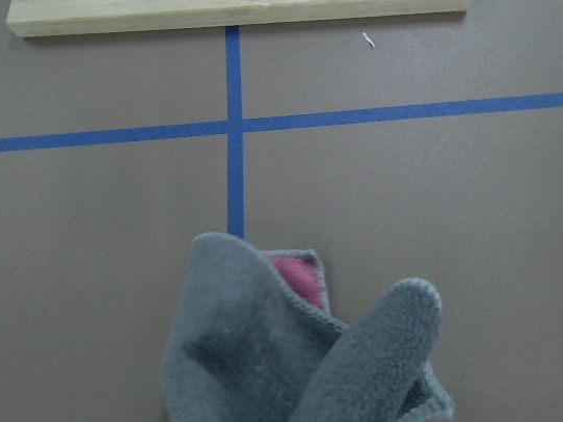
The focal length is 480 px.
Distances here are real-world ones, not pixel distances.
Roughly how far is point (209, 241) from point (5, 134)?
0.610 ft

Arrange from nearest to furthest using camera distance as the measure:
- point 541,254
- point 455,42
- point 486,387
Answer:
point 486,387, point 541,254, point 455,42

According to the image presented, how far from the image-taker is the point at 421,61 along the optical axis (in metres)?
0.318

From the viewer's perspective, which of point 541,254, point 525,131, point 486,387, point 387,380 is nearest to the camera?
point 387,380

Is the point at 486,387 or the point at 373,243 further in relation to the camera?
the point at 373,243

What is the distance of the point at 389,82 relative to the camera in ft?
1.033

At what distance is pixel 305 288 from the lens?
0.866 feet

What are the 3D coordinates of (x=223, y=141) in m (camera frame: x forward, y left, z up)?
(0.311, 0.037, 0.045)

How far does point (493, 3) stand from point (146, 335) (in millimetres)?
315

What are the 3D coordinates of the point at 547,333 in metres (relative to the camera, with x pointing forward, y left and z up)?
(0.254, -0.142, -0.065)

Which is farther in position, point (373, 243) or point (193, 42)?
point (193, 42)

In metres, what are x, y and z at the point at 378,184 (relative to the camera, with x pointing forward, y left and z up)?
(0.291, -0.059, 0.016)

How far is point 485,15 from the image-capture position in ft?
1.069

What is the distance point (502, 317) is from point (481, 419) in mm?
53

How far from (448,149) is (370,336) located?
0.167m

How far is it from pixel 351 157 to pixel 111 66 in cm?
18.3

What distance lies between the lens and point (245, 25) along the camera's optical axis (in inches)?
13.45

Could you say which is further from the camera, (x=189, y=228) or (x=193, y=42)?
(x=193, y=42)

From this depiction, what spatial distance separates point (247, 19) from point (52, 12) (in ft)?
0.460

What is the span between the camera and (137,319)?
0.277 meters

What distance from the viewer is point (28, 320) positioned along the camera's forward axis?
283 millimetres

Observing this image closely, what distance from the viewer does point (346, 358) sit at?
0.525 ft

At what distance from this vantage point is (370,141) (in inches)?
11.88
